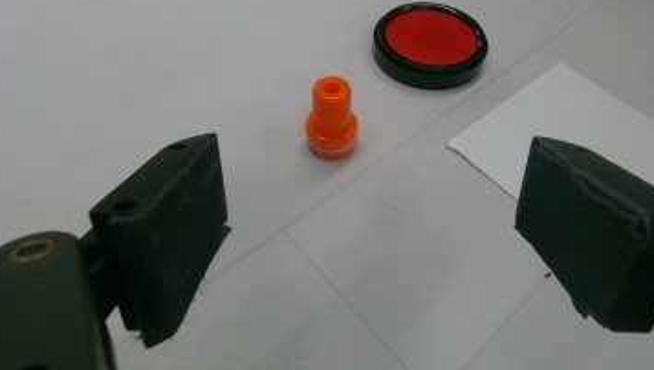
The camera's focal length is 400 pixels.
(1) How far from the camera would you say point x=169, y=39 is? Answer in a sentence.
Solution: It's roughly 25.5 cm from the lens.
(2) Estimate depth: point x=554, y=314. Tell me briefly.
Solution: 15.5 cm.
(3) Who's farther from the camera here, point x=372, y=28 or point x=292, y=246? Answer in a sentence.
Solution: Point x=372, y=28 is the more distant one.
(4) nearer the camera? point x=26, y=92 or point x=565, y=301
Tell me briefly.
Solution: Closer: point x=565, y=301
(5) How far is point x=530, y=118 from me, looking through this camera? Tell me briefly.
Solution: Roughly 21.6 cm from the viewpoint.
(6) How long would a straight line from point x=26, y=92 to point x=554, y=314 be? Tell me briefly.
Solution: 28.7 cm or so.
